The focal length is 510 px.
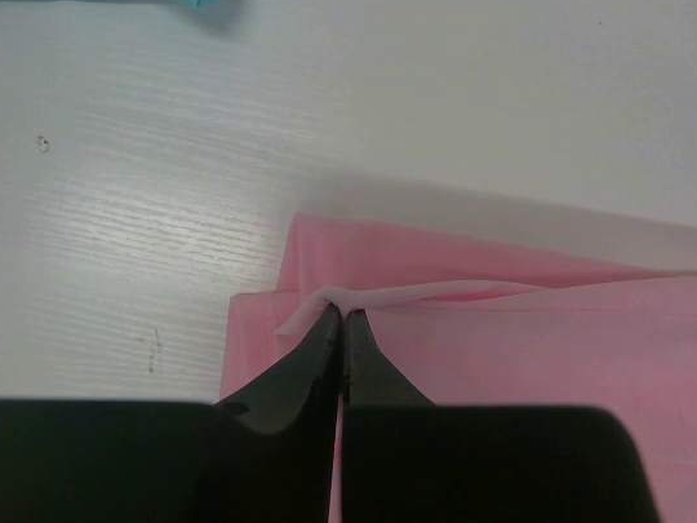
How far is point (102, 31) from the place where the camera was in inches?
8.66

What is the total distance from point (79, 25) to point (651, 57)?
26.8cm

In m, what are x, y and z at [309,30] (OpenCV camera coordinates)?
(-0.018, -0.105, 0.228)

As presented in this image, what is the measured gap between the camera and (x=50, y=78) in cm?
21.9

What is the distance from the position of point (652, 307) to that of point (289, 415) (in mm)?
233

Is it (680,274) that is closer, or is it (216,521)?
(216,521)

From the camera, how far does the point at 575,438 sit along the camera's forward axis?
0.03 m

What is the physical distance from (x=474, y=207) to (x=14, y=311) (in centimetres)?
20.9

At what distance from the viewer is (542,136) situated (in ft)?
0.79

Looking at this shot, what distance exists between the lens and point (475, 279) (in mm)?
237

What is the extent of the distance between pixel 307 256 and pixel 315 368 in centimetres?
13.4

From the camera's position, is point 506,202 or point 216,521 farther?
point 506,202

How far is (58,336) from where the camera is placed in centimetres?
22.2

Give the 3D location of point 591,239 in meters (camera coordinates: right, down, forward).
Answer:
(0.120, -0.011, 0.244)

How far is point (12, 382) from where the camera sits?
22.1cm

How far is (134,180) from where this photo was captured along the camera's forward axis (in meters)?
0.22

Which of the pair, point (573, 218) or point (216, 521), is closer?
point (216, 521)

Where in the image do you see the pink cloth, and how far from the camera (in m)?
[532,355], 0.239 m
